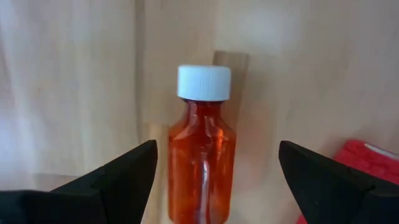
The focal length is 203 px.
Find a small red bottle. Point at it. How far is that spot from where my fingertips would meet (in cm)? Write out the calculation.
Where the fingertips would meet: pixel (220, 149), depth ≈ 11.0 cm
Small red bottle: pixel (202, 158), depth ≈ 11.1 cm
Forward = object depth - fingertip depth = 11.1 - 11.0 = 0.1 cm
Right of the fingertips ≈ -1.0 cm
Down from the fingertips ≈ 0.5 cm
Straight-line distance = √(forward² + right² + down²) = √(0.1² + (-1.0)² + 0.5²) = 1.1 cm
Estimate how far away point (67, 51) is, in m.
0.131
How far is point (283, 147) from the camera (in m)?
0.103
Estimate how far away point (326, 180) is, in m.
0.072
